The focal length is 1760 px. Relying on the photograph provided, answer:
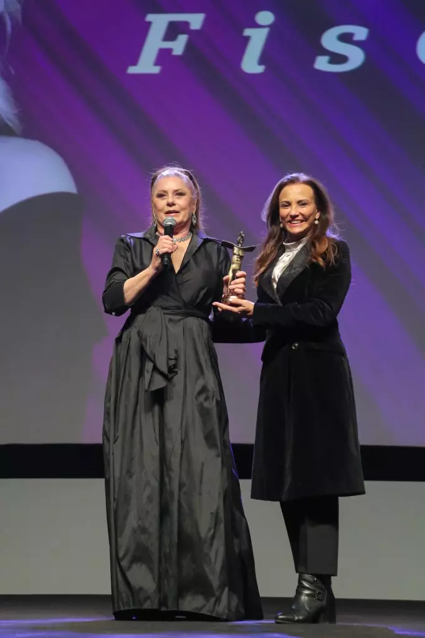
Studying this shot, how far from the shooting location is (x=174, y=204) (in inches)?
217

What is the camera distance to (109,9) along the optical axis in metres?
8.06

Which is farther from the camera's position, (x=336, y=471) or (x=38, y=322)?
(x=38, y=322)

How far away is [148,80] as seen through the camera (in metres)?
7.98

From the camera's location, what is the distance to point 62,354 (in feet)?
25.9

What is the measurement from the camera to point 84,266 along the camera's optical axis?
7.95 metres

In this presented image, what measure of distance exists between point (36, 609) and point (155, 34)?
9.56 ft

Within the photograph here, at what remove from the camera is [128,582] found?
16.9ft

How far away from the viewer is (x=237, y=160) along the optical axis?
789 cm

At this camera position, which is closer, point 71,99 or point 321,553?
point 321,553

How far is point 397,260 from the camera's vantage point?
7750 mm

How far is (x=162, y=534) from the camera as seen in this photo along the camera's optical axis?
206 inches

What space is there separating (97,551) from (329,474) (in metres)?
3.09

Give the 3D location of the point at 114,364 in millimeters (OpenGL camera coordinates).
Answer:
(-306, -141, -5496)

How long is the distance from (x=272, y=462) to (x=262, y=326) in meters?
0.53

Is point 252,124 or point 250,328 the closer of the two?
point 250,328

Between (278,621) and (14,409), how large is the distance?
3327 mm

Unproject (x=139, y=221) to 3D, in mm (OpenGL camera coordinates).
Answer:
(-326, 439, -7914)

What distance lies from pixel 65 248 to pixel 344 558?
1.87m

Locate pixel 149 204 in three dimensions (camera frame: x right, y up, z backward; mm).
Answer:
(-273, 494, -7609)

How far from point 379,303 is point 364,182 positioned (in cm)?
55
